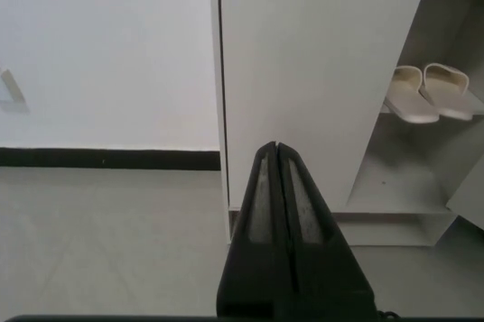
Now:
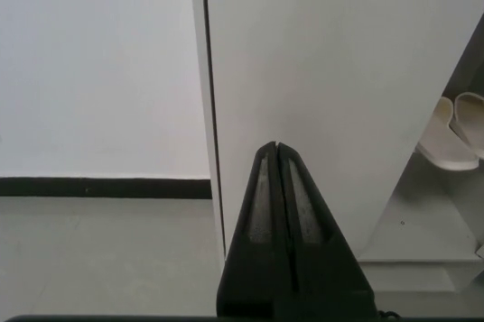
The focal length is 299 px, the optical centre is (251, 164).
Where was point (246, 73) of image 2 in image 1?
[251, 34]
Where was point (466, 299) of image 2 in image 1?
[439, 251]
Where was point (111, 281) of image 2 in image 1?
[129, 235]
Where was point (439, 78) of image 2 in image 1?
[398, 40]
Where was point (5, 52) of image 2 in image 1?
[40, 32]
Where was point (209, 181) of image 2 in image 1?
[217, 154]
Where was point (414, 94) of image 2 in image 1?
[381, 53]
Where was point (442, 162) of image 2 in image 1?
[407, 117]
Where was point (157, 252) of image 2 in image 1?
[168, 212]
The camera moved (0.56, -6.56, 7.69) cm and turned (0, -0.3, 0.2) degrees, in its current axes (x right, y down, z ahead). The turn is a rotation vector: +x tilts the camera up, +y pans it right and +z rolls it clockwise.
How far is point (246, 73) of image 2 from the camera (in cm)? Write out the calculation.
Same point in image 1: (251, 34)
Lens distortion: small
Corrected for the turn = (251, 34) rotated by (0, 0.3, -0.2) degrees = (252, 34)
Disparity in y = 34 - 73 = -39 px
Pixels from centre = 34 - 164 = -130 px
Depth = (focal length * move down - pixels from centre * move ahead) / disparity = (299 * (-6.56) - (-130) * 7.69) / (-39) = (-1961.44 - (-999.7)) / (-39) = -961.74 / (-39) = 24.7 cm
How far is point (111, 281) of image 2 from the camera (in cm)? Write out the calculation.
Same point in image 1: (129, 235)
Lens distortion: small
Corrected for the turn = (129, 235) rotated by (0, 0.3, -0.2) degrees = (131, 235)
Disparity in y = 235 - 281 = -46 px
Pixels from centre = 235 - 164 = 71 px
Depth = (focal length * move down - pixels from centre * move ahead) / disparity = (299 * (-6.56) - 71 * 7.69) / (-46) = (-1961.44 - 545.99) / (-46) = -2507.43 / (-46) = 54.5 cm
